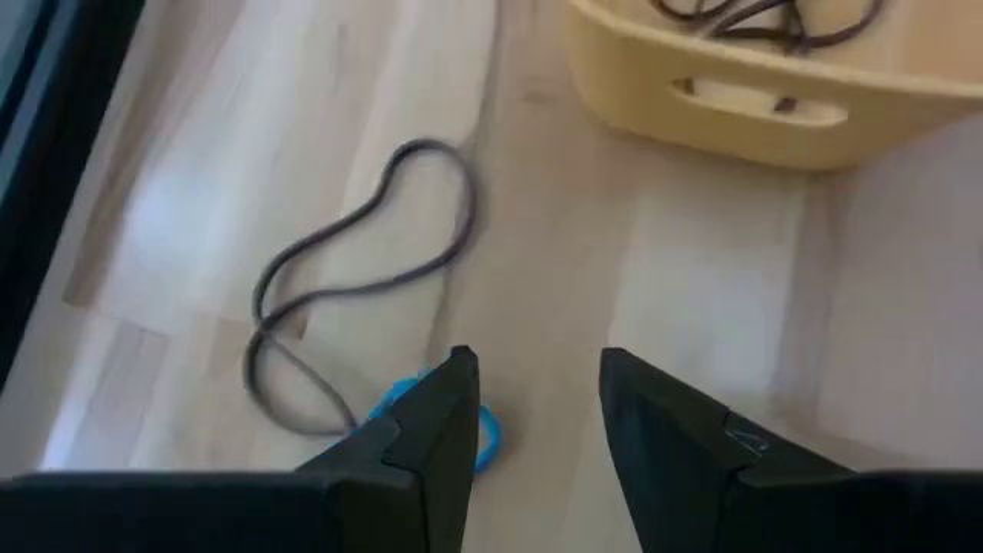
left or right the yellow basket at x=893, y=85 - Right.
